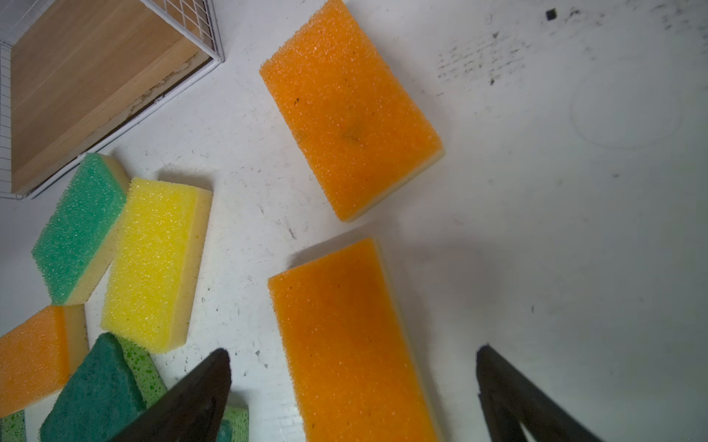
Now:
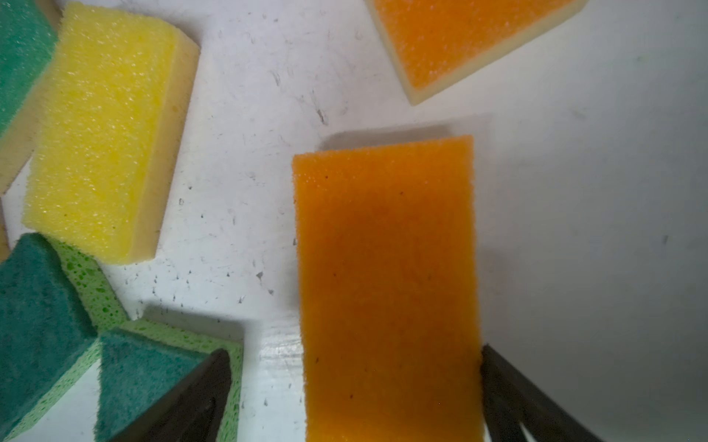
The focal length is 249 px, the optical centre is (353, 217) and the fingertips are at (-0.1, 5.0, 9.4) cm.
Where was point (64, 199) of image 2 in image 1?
[127, 308]
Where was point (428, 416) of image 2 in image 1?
out of view
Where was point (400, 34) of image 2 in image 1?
[327, 189]
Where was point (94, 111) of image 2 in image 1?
[146, 246]
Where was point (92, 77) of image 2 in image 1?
[146, 224]
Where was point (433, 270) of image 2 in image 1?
[371, 334]
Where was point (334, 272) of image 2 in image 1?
[310, 354]
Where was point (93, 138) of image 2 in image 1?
[146, 265]
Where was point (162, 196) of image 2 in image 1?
[190, 297]
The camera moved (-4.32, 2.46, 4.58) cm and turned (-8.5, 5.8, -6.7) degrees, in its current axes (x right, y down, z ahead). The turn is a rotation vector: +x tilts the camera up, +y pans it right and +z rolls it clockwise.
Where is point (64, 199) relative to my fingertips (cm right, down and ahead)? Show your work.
Same point in image 1: (127, 308)
Lens distortion: small, but non-square pixels can throw off triangulation
Depth by eye ≈ 12.8 cm
Right of the camera = (x - centre x) × depth / focal length = (64 - 353) × 12.8 / 249 = -14.9 cm
Down from the camera = (y - centre y) × depth / focal length = (199 - 217) × 12.8 / 249 = -0.9 cm
Offset = (right, down, depth) - fingertips = (-14.9, -0.9, 12.8) - (-0.1, 5.0, 9.4) = (-14.8, -5.9, 3.4) cm
Would the fingertips close on that exact spot? no
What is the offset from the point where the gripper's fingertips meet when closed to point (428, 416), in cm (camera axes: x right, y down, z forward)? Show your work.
Same point in image 1: out of view, so can't triangulate
Depth by eye ≈ 8.9 cm
Right of the camera ≈ 2.7 cm
Down from the camera ≈ 6.7 cm
Offset = (right, down, depth) - fingertips = (2.7, 6.7, 8.9) - (-0.1, 5.0, 9.4) = (2.8, 1.7, -0.5) cm
Would the fingertips close on that exact spot? maybe
